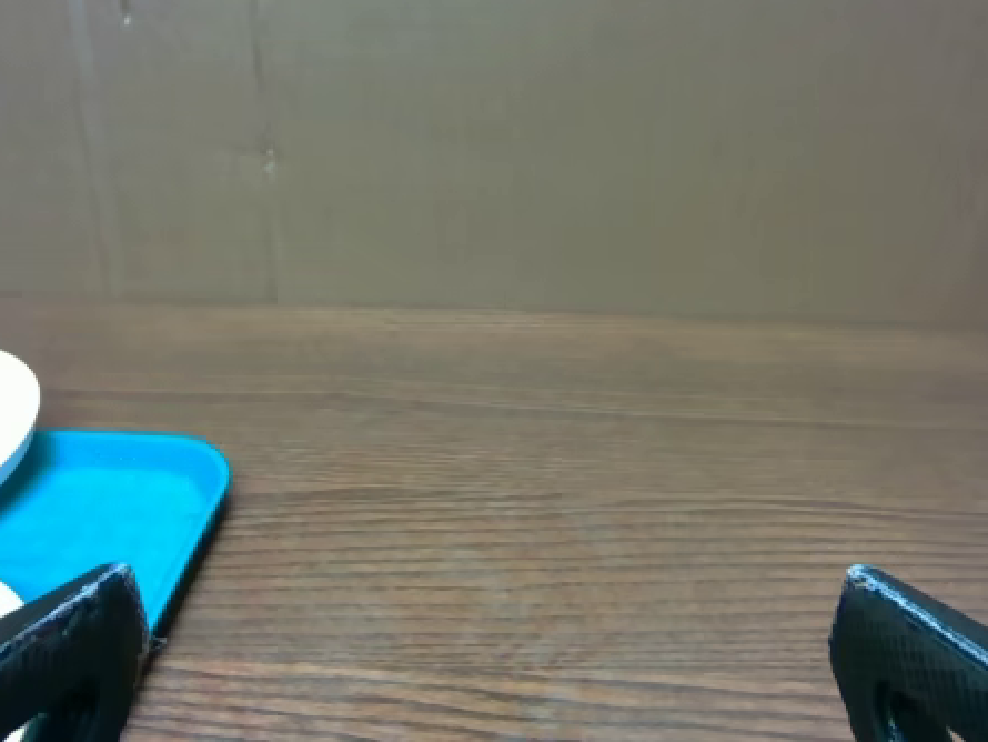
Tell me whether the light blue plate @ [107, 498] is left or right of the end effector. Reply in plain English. Horizontally, the light blue plate is offset from the gripper to the left.
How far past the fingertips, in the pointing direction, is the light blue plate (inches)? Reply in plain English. Measured along the approach axis, the fingertips are short of the light blue plate by 9.5 inches.
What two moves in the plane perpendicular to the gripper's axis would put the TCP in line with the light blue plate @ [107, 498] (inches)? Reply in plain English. To center the light blue plate @ [107, 498] on the tool axis, the gripper moves 8.0 inches left and 6.6 inches down.
